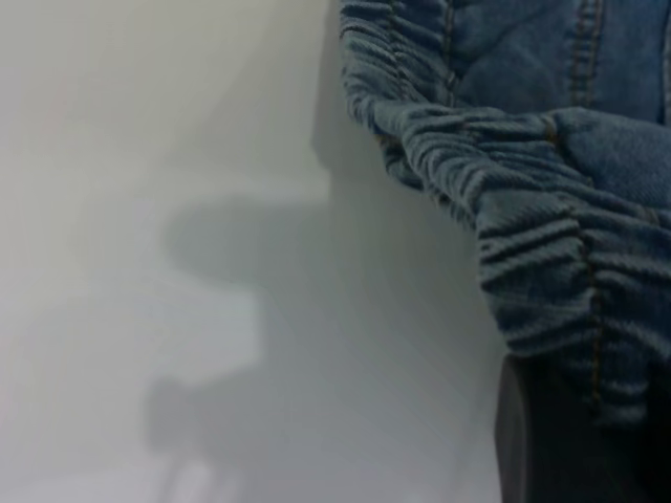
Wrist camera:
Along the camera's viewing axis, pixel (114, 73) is 25.6 centimetres out.
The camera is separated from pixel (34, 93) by 24.8 centimetres.
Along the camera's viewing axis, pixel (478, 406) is 25.8 centimetres out.
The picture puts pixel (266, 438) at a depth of 24.9 centimetres.
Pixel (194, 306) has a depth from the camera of 25.1 centimetres.
